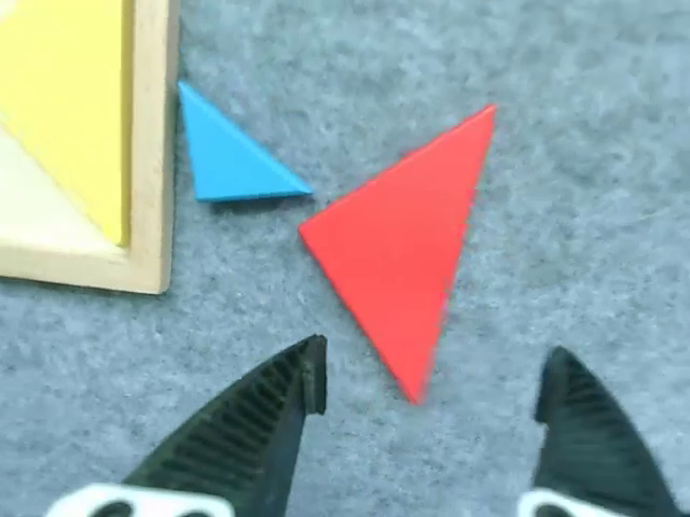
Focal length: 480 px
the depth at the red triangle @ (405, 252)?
14.5 cm
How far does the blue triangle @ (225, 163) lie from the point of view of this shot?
14.1 cm
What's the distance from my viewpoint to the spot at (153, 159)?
14.2 cm
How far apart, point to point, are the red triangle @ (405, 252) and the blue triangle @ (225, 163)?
5.9 cm
